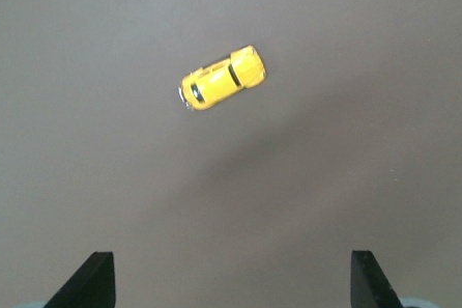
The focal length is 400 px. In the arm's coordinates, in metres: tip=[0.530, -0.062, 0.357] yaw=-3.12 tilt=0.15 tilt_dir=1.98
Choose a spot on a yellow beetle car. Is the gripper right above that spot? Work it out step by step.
Yellow beetle car: at (218, 81)
Going straight down, the gripper lands at: (234, 93)
Offset right in the image ≈ -0.020 m
Offset up in the image ≈ 0.016 m
Image right, in the arm's axes = (cos(yaw), sin(yaw)) = (cos(-3.12), sin(-3.12)) = (-1.000, -0.022)
Image up, in the arm's axes = (-sin(yaw), cos(yaw)) = (0.022, -1.000)
Move = offset right × image right + offset up × image up = -0.020 × (-1.000, -0.022) + 0.016 × (0.022, -1.000) = (0.020, -0.016) m
Goal = tip + move = (0.530, -0.062) + (0.020, -0.016) = (0.550, -0.078) m
Distance to move = √(0.020² + (-0.016)²) = 0.026 m
Lined up (within 0.02 m)? 0.026 ≥ 0.02, so no
